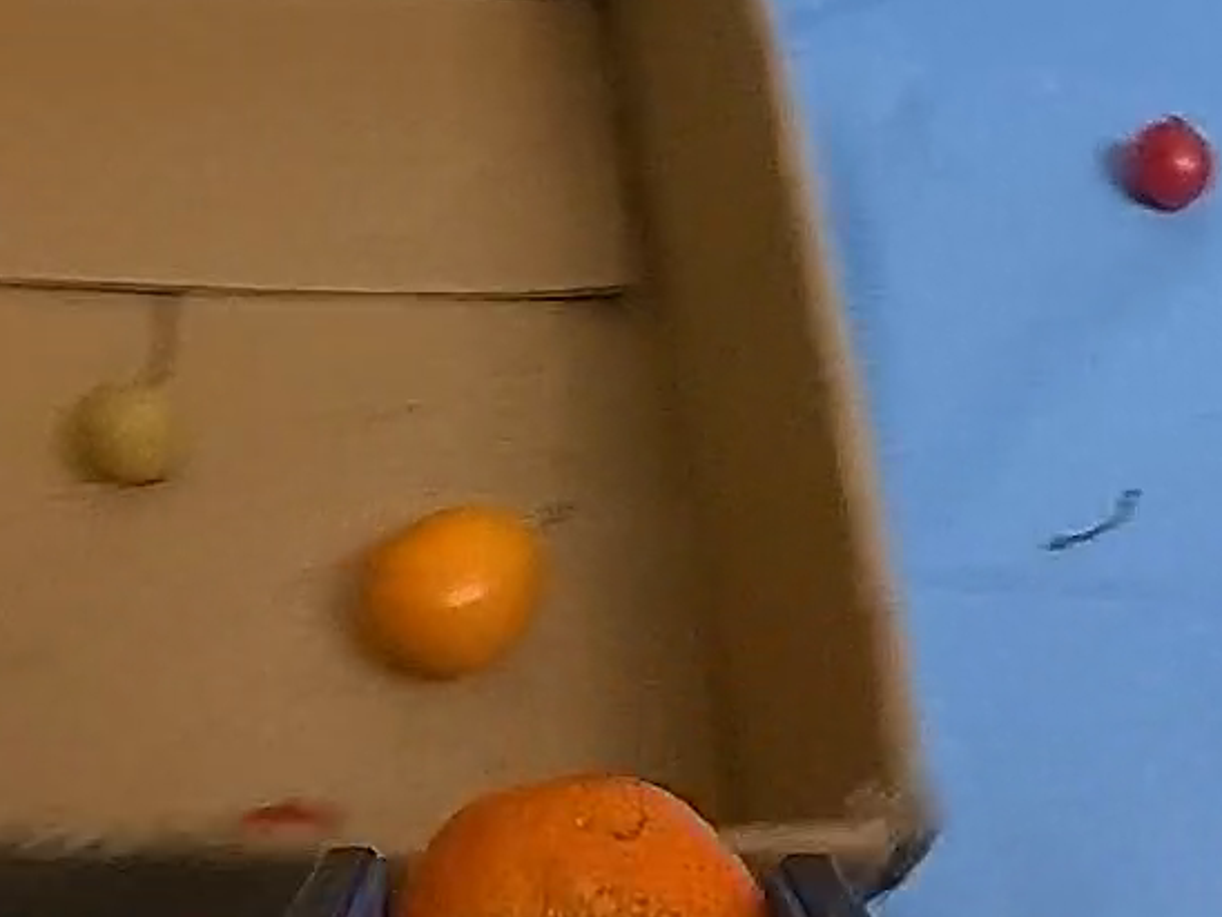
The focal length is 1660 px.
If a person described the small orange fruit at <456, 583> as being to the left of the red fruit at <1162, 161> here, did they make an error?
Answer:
no
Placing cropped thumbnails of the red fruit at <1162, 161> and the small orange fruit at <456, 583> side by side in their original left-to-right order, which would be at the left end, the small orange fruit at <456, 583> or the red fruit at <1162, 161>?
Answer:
the small orange fruit
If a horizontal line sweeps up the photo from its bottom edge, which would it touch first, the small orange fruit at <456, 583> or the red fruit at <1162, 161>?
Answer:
the small orange fruit
